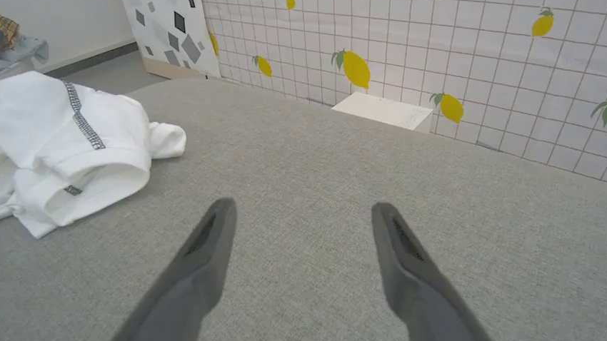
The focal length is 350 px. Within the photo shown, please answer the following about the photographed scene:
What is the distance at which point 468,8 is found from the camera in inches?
27.87

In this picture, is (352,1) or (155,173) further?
(352,1)

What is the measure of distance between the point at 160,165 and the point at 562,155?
0.782 m

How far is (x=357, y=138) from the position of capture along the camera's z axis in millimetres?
350

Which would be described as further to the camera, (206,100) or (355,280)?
(206,100)

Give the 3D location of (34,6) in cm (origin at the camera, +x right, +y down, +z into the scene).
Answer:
(-124.9, -76.8, 157.5)

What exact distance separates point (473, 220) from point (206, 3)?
1173mm

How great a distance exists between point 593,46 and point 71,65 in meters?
2.080

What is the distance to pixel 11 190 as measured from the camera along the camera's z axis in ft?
0.892

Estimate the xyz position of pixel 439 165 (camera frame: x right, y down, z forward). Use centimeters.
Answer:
(11.5, -0.4, 30.2)

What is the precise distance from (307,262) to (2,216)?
25.7 centimetres

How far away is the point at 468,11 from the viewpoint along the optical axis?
27.91 inches

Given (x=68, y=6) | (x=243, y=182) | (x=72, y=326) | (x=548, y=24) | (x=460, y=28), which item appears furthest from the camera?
(x=68, y=6)

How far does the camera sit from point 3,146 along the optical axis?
25.8 centimetres

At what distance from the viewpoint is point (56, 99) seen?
28.3cm

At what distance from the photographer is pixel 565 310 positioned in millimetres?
183

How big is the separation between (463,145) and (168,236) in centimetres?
26.9

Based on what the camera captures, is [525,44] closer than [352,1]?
Yes

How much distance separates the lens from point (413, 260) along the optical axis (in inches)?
3.29

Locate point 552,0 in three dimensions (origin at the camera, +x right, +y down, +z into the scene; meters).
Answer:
(0.432, -0.296, 0.618)

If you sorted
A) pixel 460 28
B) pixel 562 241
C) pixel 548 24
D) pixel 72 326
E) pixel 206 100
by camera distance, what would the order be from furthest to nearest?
1. pixel 460 28
2. pixel 548 24
3. pixel 206 100
4. pixel 562 241
5. pixel 72 326

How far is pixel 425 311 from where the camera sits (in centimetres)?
7.2

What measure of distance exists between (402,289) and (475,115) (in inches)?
32.41
